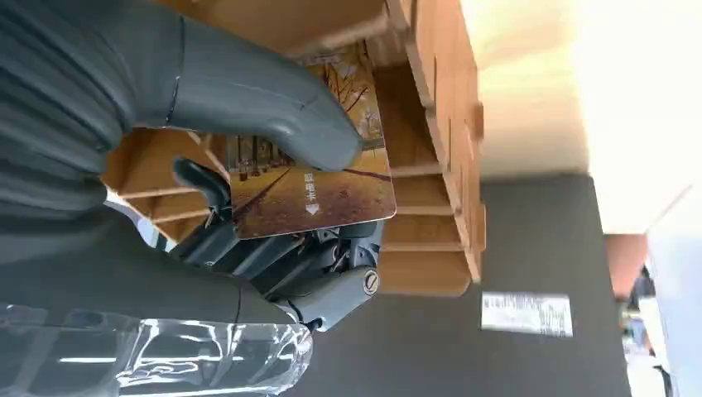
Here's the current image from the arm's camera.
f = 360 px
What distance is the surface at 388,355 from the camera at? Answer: 318 millimetres.
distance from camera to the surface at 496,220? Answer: 346 millimetres.
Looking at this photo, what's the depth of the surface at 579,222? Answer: 315 millimetres.
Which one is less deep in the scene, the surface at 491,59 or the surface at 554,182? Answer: The surface at 491,59.
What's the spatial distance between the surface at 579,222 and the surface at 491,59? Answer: 184 millimetres.
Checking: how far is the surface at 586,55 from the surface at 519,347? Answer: 211 millimetres.
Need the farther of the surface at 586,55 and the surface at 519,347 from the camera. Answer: The surface at 519,347.
